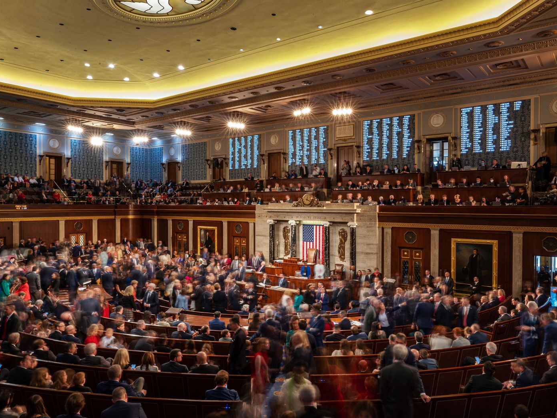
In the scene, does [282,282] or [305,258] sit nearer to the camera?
[282,282]

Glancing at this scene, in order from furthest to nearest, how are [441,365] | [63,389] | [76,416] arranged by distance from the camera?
[441,365], [63,389], [76,416]

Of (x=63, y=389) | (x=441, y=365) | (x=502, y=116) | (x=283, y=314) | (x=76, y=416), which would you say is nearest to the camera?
(x=76, y=416)

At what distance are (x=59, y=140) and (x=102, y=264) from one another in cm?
1358

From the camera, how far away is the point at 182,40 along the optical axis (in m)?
15.0

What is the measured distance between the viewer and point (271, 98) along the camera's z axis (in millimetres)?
18166

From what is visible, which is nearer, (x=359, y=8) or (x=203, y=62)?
(x=359, y=8)

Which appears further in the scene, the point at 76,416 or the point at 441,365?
the point at 441,365

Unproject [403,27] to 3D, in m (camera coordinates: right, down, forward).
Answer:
(4.06, -5.91, 12.98)

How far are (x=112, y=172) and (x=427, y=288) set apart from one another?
23483 millimetres

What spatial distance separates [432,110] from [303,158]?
7.04m

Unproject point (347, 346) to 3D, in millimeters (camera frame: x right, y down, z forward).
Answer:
(1024, 2036, 5926)

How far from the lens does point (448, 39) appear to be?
472 inches

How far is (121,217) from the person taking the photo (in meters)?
23.4

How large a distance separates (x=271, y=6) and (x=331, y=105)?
7874 mm

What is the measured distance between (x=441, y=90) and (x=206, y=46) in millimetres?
9829

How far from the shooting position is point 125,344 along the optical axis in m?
7.25

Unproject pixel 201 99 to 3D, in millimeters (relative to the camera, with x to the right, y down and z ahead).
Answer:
(-3629, -5171, 19028)

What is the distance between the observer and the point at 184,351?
6657 millimetres

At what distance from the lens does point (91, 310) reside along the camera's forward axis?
8.21 meters

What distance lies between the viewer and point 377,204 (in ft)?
50.6

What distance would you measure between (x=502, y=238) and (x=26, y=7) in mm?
16632

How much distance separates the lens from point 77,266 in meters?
13.5
